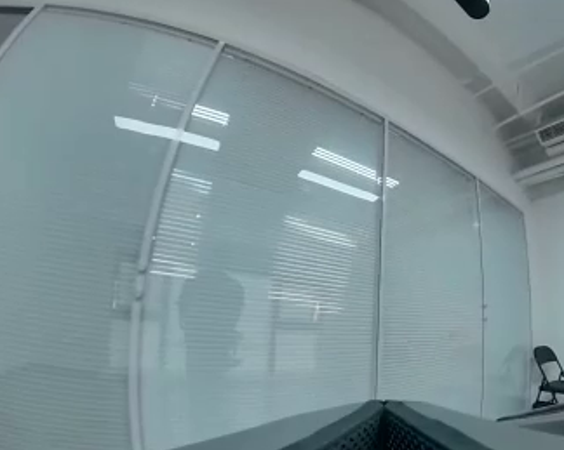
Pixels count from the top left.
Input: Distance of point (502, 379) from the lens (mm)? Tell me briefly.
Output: Seen from the camera, point (502, 379) lies at a depth of 1448mm.
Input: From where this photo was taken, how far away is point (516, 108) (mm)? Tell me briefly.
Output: Looking through the camera, point (516, 108) is about 2107mm away.
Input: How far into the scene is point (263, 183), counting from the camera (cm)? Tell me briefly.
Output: Relative to the camera, point (263, 183) sits at a depth of 129.2cm.
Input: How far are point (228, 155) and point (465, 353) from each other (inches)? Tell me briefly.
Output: A straight line from point (228, 155) to point (465, 353) would be 76.5in long.
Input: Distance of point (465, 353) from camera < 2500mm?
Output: yes
